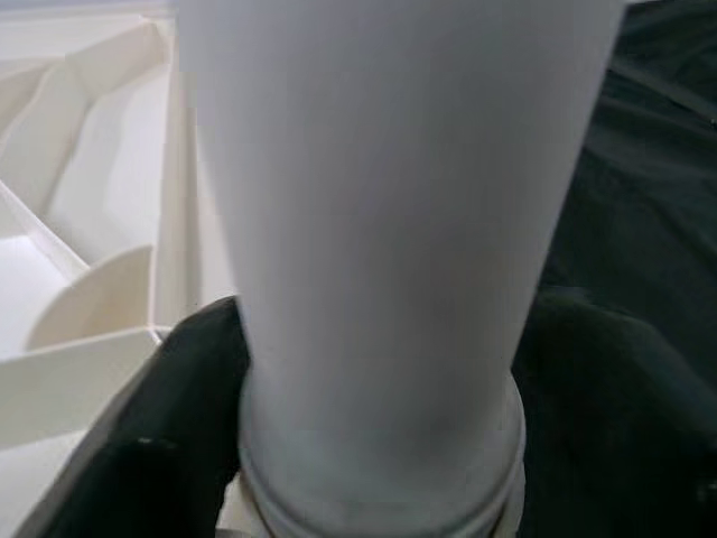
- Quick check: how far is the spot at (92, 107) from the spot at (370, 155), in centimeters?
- approx. 33.5 centimeters
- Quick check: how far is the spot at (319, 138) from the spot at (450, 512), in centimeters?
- approx. 5.0 centimeters
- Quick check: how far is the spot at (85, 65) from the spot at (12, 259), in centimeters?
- approx. 23.5 centimeters
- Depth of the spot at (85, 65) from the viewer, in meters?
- approx. 0.340 meters
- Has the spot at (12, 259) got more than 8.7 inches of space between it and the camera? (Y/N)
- N
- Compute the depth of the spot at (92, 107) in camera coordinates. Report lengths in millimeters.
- approx. 307 millimeters
